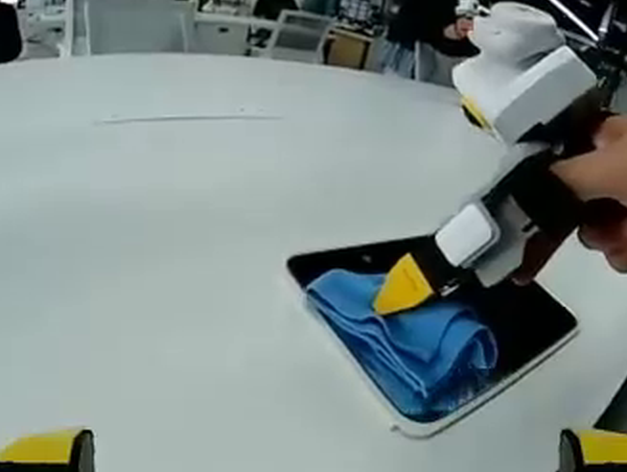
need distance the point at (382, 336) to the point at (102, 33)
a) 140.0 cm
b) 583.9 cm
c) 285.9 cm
a
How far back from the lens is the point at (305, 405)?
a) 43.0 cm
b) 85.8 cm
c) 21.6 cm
c
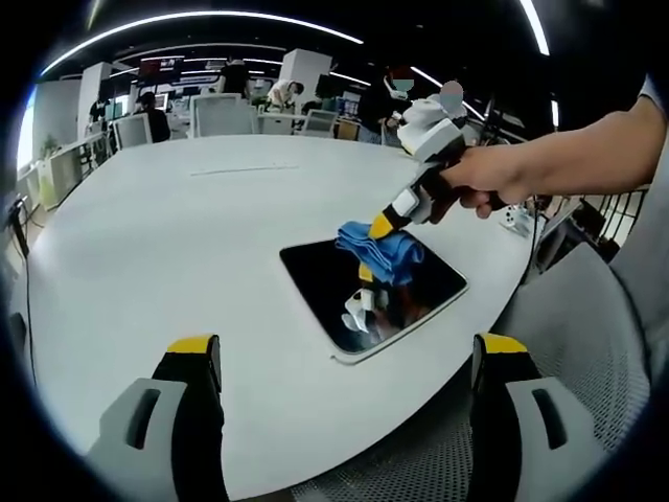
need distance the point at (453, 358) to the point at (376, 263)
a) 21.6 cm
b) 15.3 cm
b
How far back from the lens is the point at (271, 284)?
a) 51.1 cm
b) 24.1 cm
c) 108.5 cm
b
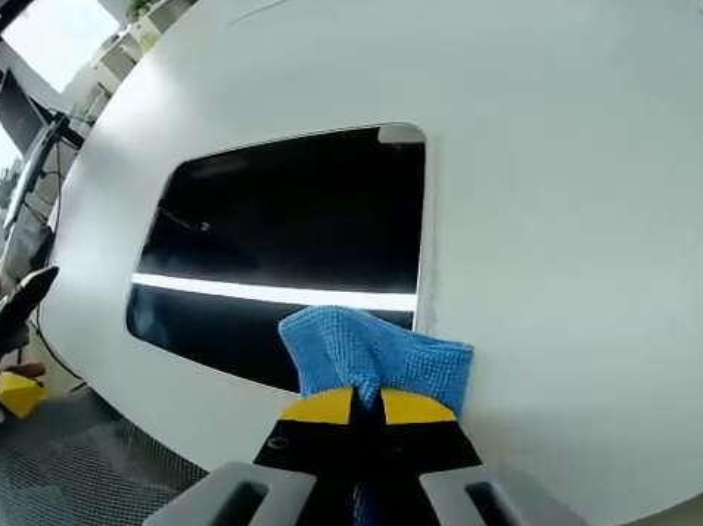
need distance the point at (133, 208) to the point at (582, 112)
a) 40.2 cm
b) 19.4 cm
a
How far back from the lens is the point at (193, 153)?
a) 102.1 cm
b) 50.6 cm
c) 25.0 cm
c
